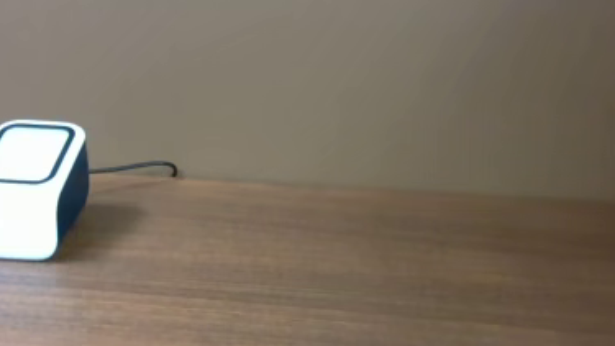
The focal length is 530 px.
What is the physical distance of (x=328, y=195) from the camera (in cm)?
61.8

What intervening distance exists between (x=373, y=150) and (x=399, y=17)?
0.491 feet

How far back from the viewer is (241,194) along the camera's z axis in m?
0.601

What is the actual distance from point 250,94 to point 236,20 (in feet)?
0.263

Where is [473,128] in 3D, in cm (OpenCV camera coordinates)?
(18.9, -5.0, 61.9)

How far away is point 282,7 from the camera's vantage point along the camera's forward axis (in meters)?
0.560

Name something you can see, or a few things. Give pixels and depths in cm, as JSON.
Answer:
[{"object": "scanner", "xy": [22, 187], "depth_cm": 43.9}]

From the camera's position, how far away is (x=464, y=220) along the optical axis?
58.5 centimetres

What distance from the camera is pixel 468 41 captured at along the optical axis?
0.580 m

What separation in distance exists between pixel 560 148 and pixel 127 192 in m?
0.499

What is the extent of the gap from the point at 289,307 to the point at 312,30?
300mm

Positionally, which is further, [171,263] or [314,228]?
[314,228]

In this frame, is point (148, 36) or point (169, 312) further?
point (148, 36)

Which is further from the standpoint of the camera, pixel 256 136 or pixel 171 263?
pixel 256 136

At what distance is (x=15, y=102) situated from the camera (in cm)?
59.3

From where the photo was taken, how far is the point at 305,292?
17.24 inches

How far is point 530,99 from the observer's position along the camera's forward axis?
606 mm

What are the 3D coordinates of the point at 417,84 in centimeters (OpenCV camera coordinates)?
(12.1, -9.7, 59.7)
